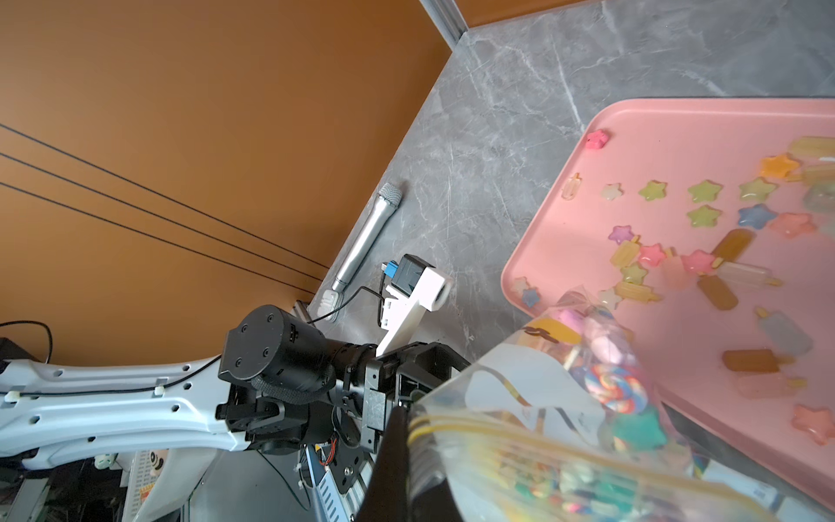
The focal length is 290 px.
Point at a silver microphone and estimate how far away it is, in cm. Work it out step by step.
Pixel: (389, 196)
Edges: (340, 291), (394, 187)
Apparent span = √((394 − 340)² + (291 − 187)²) = 117 px
True span ≈ 22.8 cm
Depth = focal length × true span ÷ apparent span = 290 × 22.8 ÷ 117 = 56.5 cm
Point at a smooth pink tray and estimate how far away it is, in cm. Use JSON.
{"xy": [679, 142], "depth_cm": 30.8}
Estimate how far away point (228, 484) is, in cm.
64.4
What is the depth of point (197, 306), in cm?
61.5
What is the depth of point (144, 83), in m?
0.458
